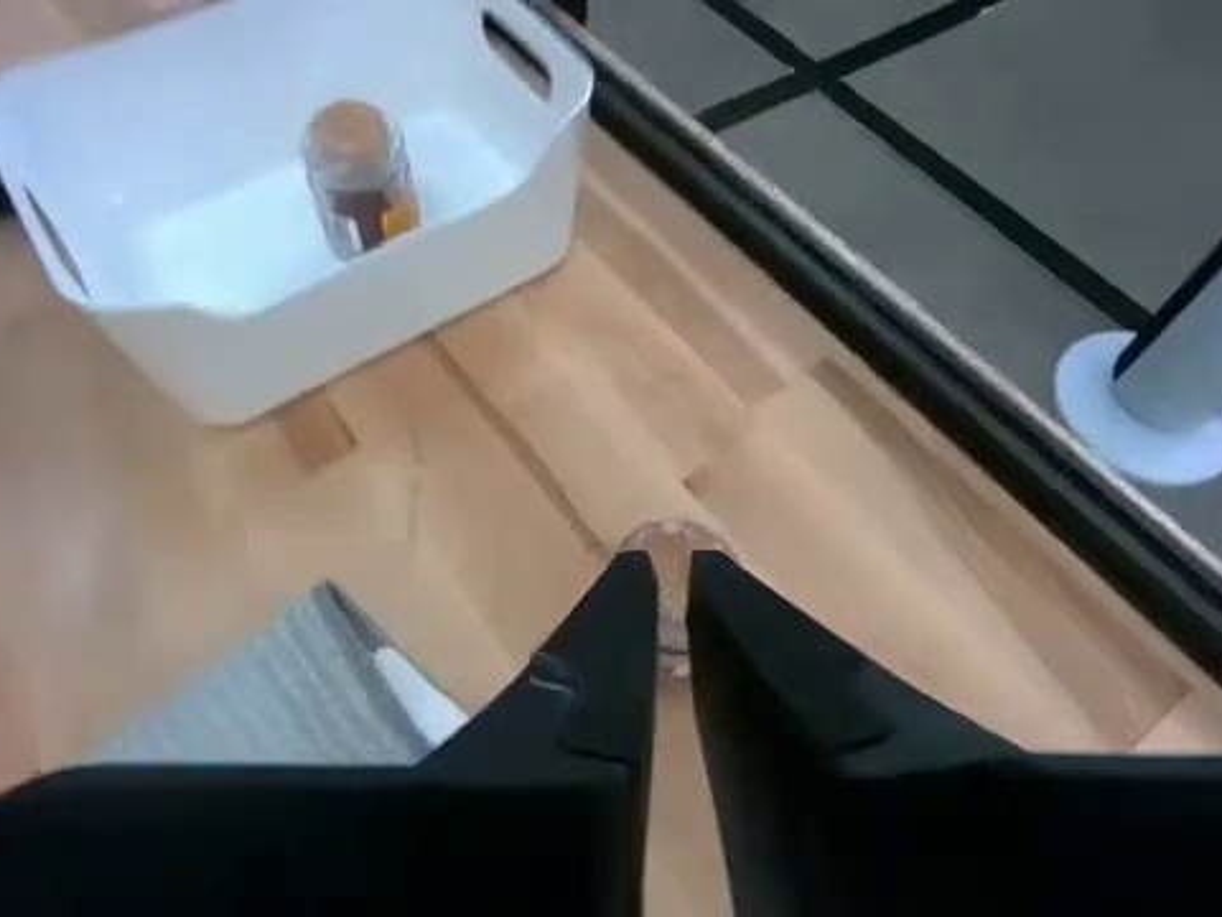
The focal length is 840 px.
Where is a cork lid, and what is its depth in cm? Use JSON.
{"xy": [352, 138], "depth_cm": 31.5}
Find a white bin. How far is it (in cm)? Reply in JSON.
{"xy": [143, 128], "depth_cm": 33.4}
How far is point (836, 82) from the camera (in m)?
1.825
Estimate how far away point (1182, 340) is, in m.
1.205
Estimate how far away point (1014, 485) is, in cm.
31.1
